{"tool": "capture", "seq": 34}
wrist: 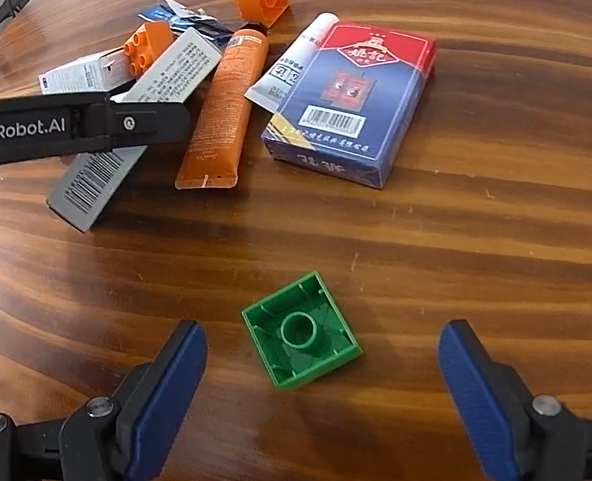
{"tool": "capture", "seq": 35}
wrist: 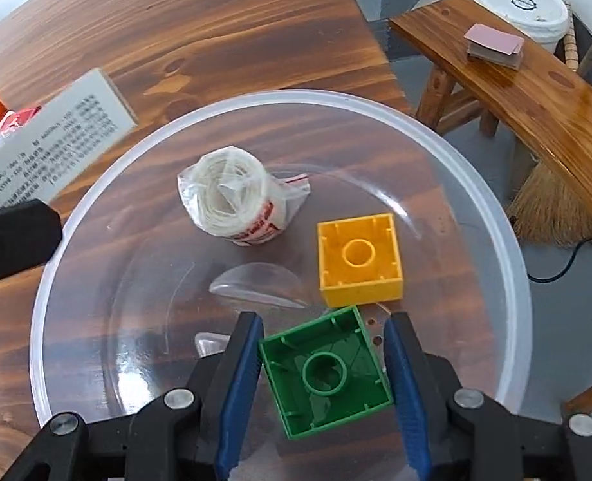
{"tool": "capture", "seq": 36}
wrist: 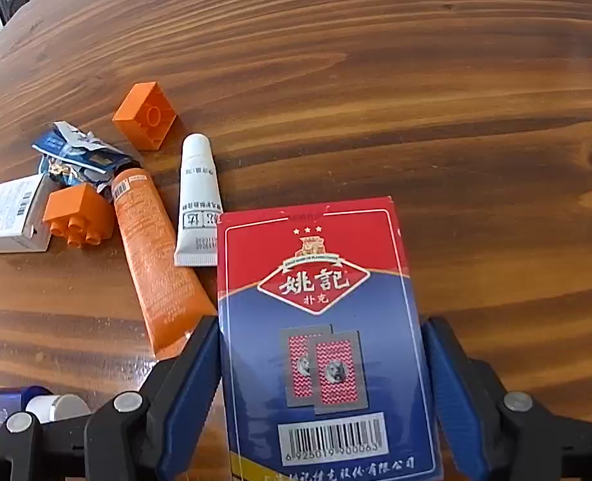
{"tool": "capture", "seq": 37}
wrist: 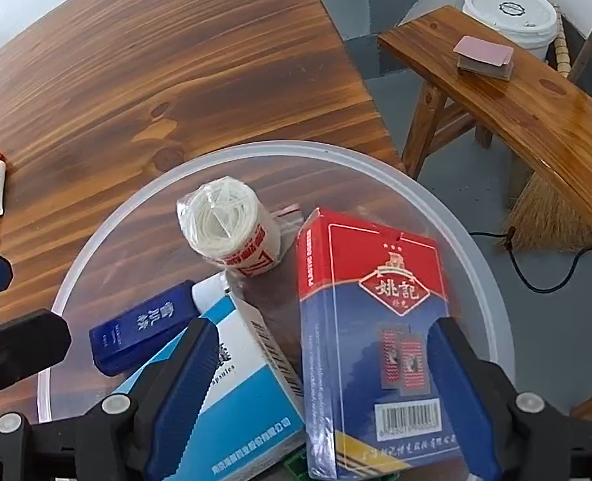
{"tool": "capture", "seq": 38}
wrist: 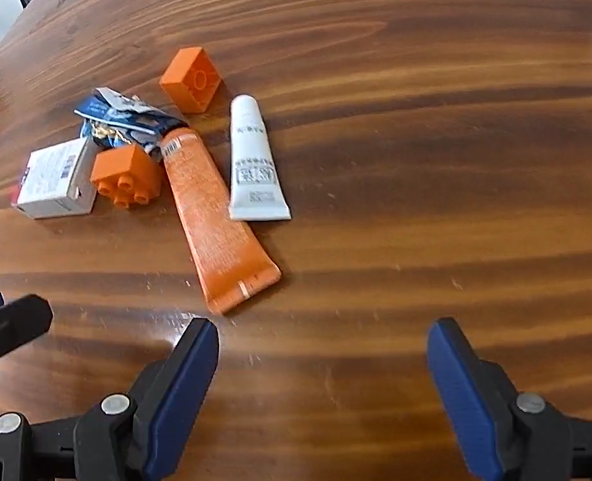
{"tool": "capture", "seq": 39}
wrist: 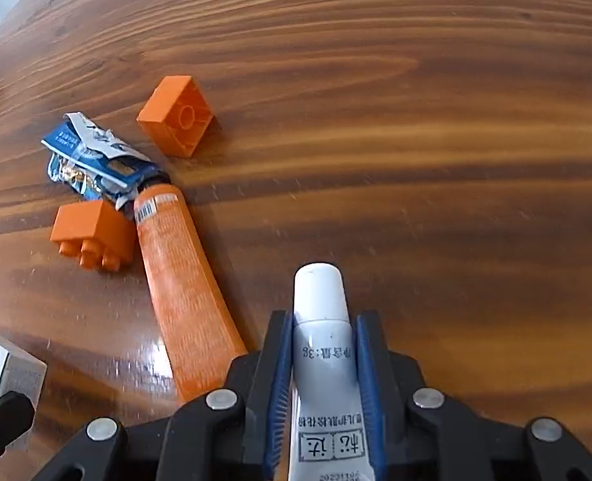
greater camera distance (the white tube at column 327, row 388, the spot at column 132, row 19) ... spot at column 132, row 19
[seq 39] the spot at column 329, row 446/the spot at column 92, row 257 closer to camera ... spot at column 329, row 446
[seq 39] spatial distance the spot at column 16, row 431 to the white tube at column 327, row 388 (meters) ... 0.13
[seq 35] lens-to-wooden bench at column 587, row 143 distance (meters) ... 0.50
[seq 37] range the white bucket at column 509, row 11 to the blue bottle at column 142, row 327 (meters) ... 1.19
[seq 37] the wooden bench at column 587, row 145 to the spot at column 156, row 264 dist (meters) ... 0.64
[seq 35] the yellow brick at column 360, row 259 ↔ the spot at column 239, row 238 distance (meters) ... 0.05
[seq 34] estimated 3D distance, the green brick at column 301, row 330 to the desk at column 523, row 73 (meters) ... 0.18
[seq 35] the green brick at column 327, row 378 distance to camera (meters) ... 0.11
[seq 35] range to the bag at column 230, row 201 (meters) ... 0.16
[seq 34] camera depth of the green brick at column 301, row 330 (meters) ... 0.14
